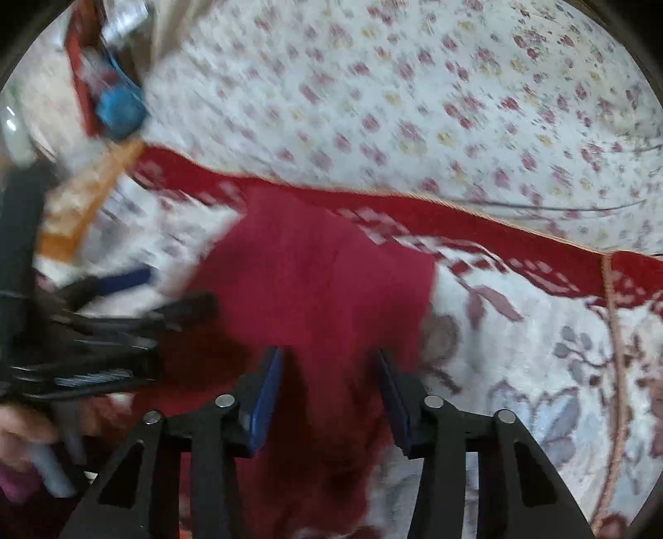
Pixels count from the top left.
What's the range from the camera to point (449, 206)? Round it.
Around 34 centimetres
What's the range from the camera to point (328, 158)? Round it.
Around 39 centimetres
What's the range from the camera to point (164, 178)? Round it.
Around 45 centimetres
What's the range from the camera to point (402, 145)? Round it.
Around 34 centimetres
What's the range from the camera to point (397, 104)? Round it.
Around 31 centimetres
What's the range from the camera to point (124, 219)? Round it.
Around 40 centimetres
